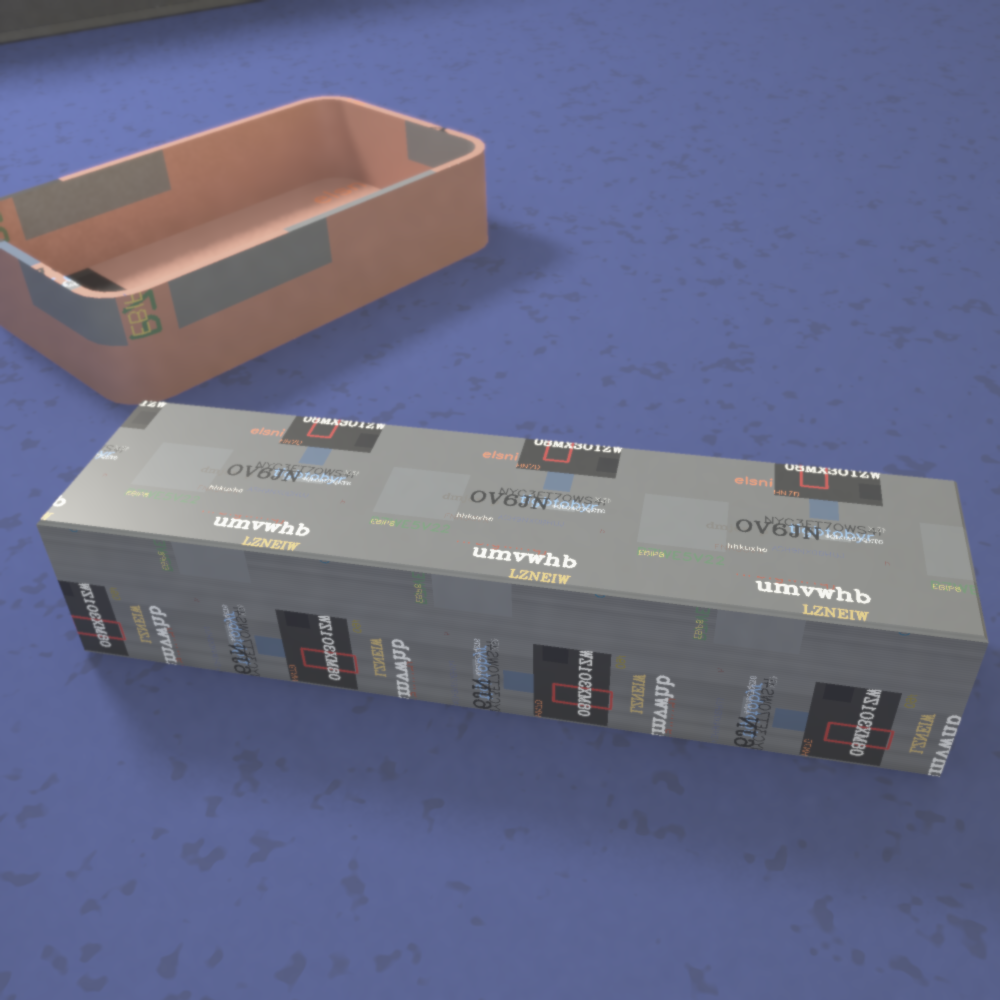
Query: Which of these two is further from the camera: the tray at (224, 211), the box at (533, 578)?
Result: the tray
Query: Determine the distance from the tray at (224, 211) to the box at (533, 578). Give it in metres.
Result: 0.271 meters
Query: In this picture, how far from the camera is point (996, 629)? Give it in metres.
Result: 0.229 meters
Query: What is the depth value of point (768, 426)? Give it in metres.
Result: 0.291 meters
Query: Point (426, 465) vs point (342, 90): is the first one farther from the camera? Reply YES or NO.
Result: NO
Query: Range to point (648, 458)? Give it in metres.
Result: 0.219 meters
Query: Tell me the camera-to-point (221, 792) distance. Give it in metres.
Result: 0.201 meters
